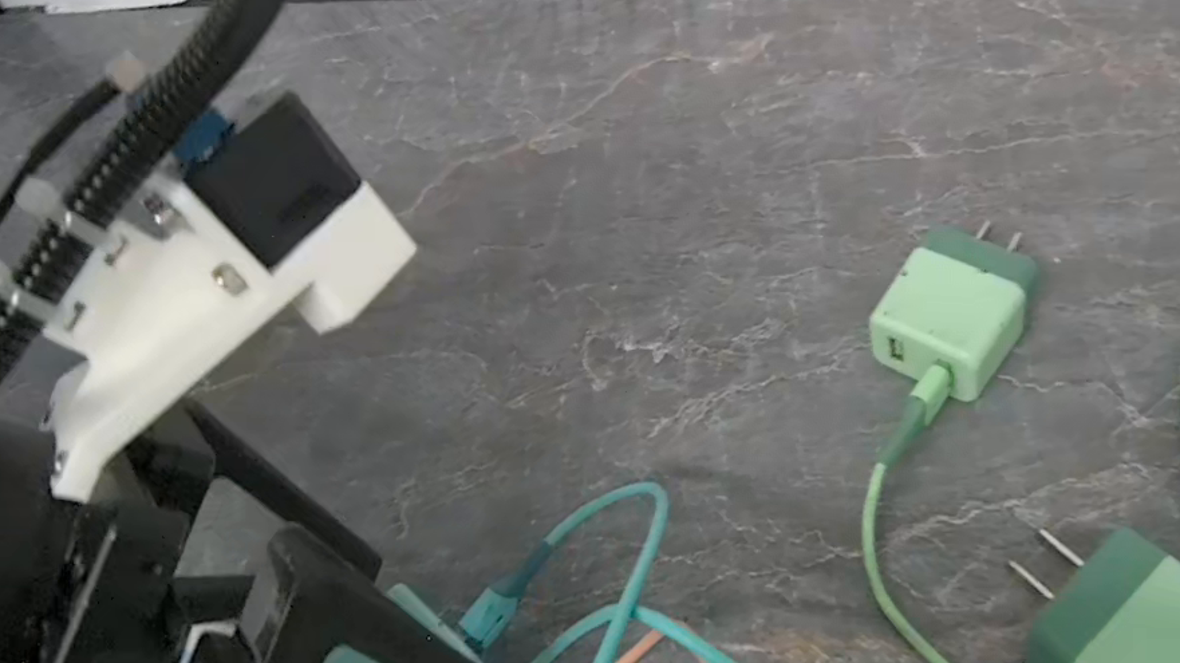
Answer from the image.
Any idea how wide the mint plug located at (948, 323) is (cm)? 4.5 centimeters
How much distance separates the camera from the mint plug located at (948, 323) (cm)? 29.5 centimeters
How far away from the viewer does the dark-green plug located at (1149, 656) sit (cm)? 22.4 centimeters
